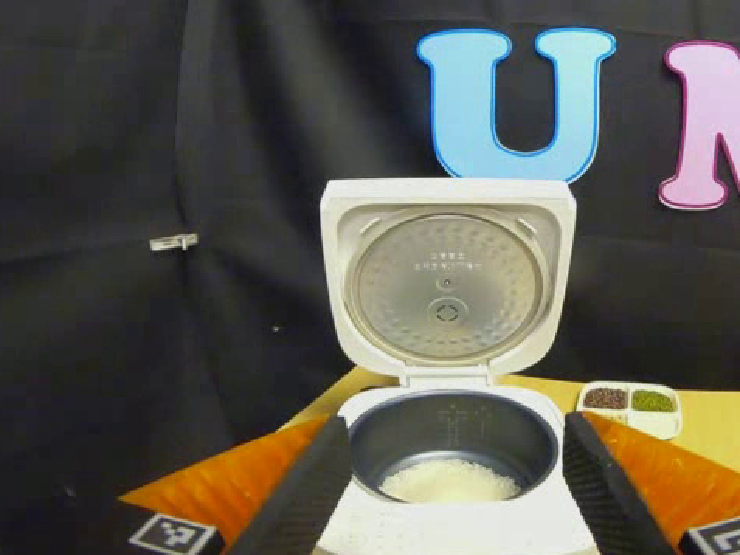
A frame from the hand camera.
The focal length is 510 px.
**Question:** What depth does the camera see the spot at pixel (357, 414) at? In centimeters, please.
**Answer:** ~49.5 centimeters.

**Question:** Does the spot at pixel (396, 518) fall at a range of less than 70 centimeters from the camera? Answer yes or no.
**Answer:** Yes.

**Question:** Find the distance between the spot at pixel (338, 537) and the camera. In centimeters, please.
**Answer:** ~31.1 centimeters.

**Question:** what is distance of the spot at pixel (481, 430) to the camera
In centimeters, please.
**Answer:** ~52.7 centimeters.

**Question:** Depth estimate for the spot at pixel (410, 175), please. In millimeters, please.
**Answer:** ~830 millimeters.

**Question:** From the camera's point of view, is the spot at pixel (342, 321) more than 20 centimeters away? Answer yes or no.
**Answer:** Yes.

